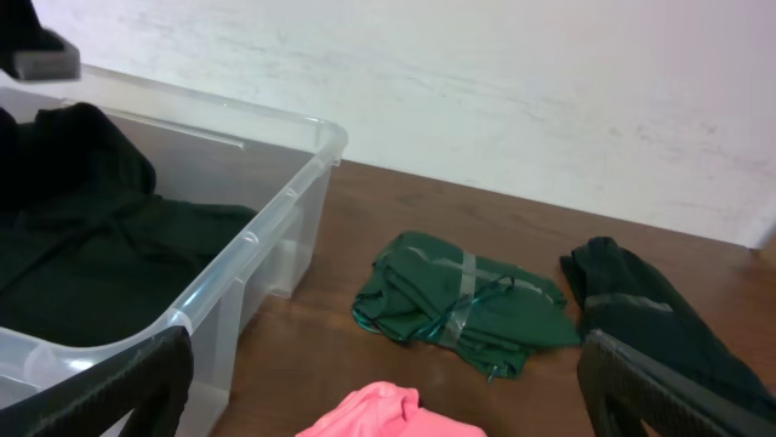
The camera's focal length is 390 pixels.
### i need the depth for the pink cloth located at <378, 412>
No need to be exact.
Approximately 23 centimeters.

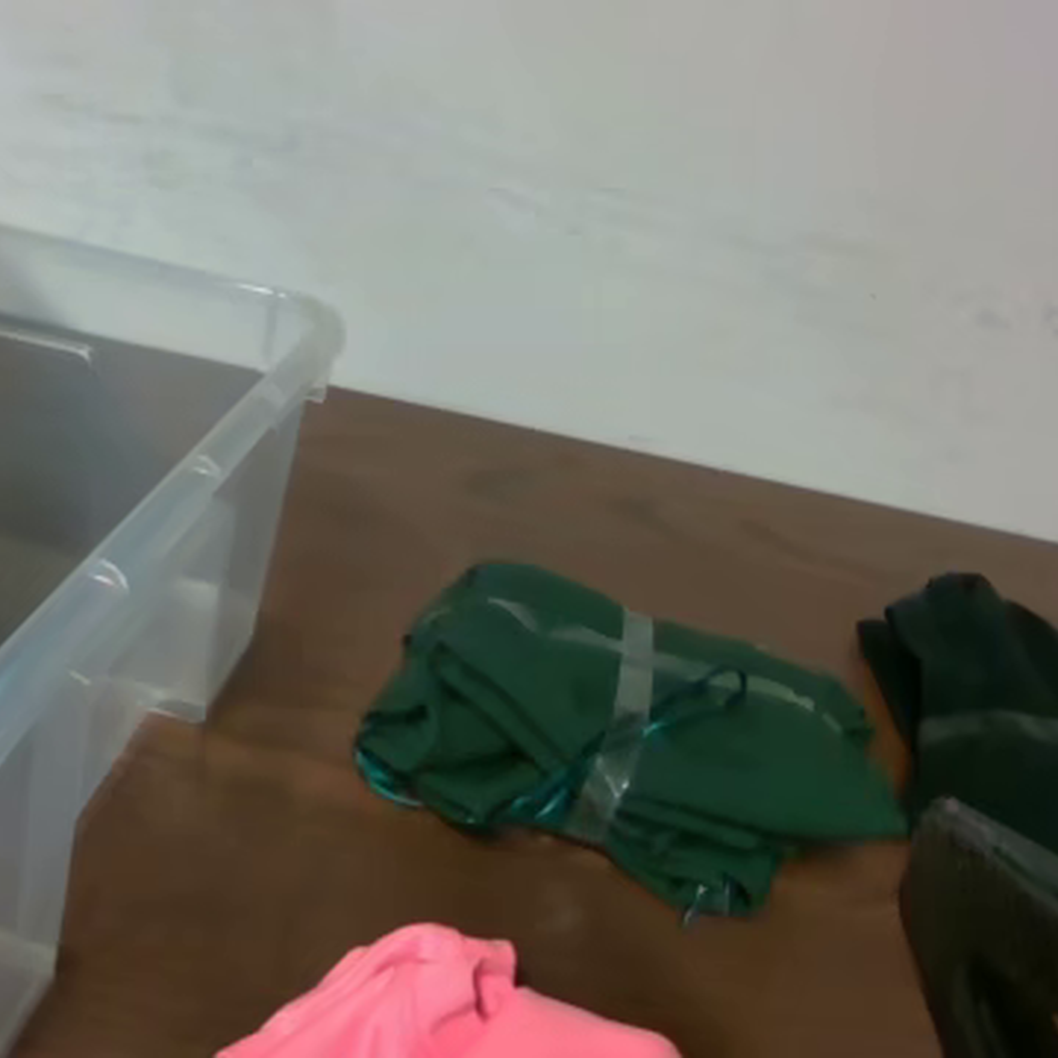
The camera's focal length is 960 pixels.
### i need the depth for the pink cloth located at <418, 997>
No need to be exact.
Approximately 23 centimeters.

